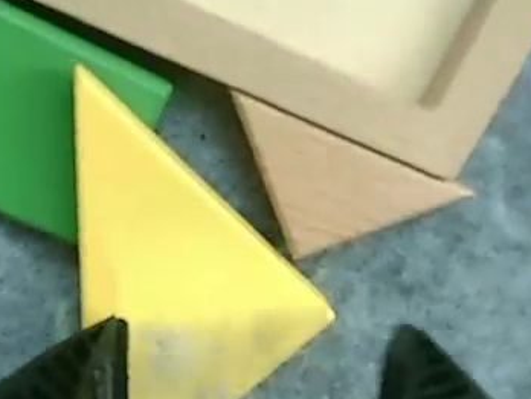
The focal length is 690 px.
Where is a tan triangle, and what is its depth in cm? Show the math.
Position in the image: (331, 185)
Opposite edges: (307, 253), (353, 143)
Size in the image = sqrt((353 - 307)**2 + (253 - 143)**2) = 119 px
Physical size ~ 2.2 cm
Depth = focal length * physical size / size in the image = 690 * 2.2 / 119 = 12.8 cm
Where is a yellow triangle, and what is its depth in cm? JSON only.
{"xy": [171, 285], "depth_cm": 12.2}
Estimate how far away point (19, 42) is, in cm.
11.6
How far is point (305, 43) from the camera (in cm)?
12.1
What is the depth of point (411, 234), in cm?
13.3
